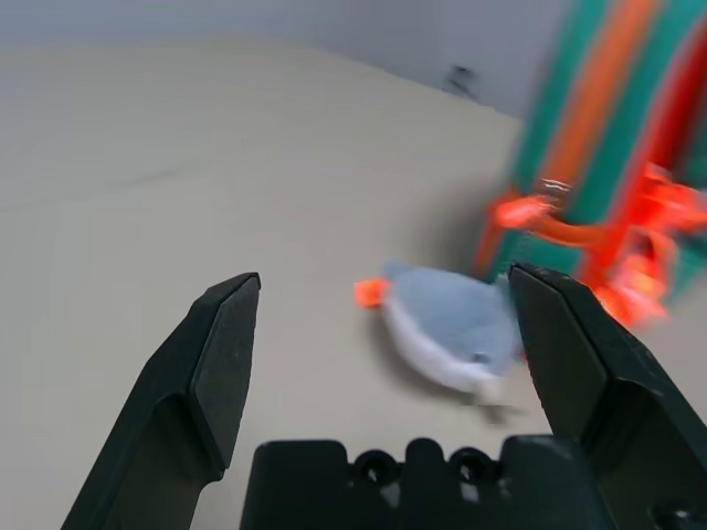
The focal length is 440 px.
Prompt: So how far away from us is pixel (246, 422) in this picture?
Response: It's roughly 22.7 centimeters from the lens.

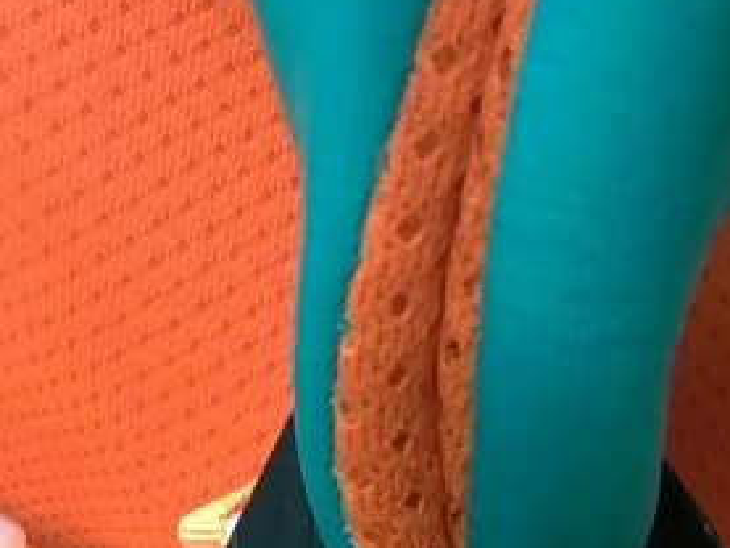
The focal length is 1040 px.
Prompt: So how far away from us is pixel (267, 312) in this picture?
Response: It's roughly 11.6 centimeters from the lens.

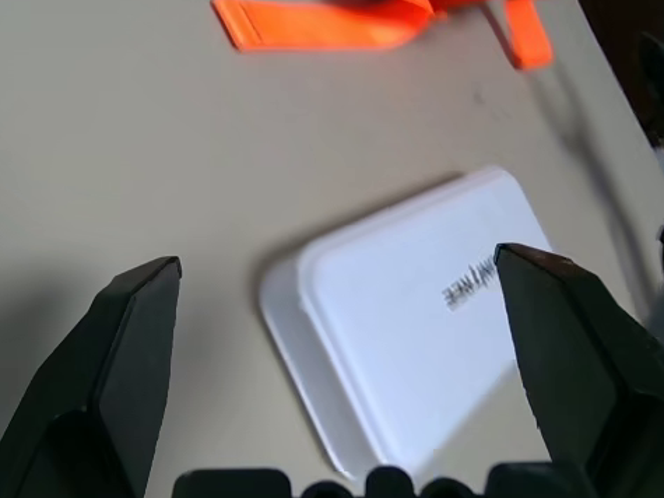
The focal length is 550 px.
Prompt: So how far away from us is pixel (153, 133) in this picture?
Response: It's roughly 17.9 centimeters from the lens.

